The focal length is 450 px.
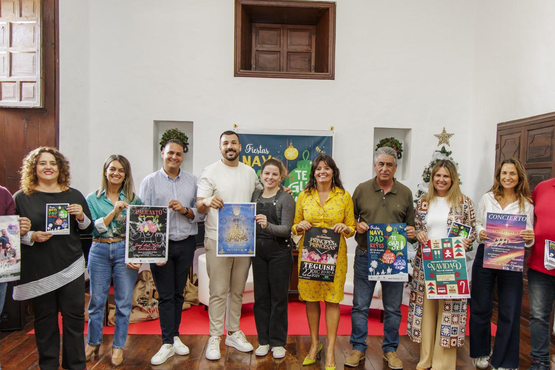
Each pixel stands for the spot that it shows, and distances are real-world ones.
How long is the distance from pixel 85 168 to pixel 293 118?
108 inches

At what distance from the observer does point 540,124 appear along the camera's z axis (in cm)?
445

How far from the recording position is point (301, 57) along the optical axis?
21.2 ft

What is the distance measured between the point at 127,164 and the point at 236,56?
2962 millimetres

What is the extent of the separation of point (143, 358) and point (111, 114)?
3.47 m

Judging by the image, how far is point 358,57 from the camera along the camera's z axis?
19.7 ft

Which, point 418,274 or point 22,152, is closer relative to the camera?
point 418,274

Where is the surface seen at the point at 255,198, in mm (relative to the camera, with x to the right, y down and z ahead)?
(-170, 107, 3572)

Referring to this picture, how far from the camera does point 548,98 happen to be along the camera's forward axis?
4374 millimetres

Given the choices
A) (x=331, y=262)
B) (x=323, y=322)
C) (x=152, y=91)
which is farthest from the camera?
(x=152, y=91)

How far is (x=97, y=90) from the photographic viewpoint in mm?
5971

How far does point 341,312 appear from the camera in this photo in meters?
5.08

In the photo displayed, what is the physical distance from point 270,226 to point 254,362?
3.69 feet

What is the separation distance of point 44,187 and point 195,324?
6.91ft

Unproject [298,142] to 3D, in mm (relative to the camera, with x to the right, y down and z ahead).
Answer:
(290, -559, 5999)

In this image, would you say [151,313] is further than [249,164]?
No

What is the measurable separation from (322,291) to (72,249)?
1810 mm

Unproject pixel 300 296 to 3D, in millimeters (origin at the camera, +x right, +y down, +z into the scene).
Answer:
(181, 857, 3410)

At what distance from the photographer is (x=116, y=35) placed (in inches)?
234

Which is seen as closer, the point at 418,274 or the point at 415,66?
the point at 418,274

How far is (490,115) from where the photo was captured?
554 cm

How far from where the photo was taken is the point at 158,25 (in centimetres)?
597

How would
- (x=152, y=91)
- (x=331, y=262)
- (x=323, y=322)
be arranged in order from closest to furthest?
(x=331, y=262) < (x=323, y=322) < (x=152, y=91)
